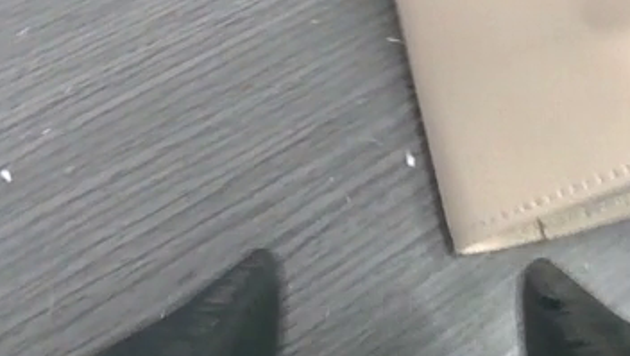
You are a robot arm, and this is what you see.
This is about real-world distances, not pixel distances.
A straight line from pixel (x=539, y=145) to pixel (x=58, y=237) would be 0.110 meters long.
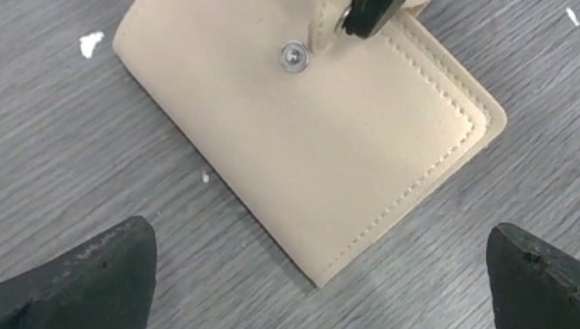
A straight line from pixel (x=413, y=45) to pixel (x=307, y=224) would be 0.060 meters long.
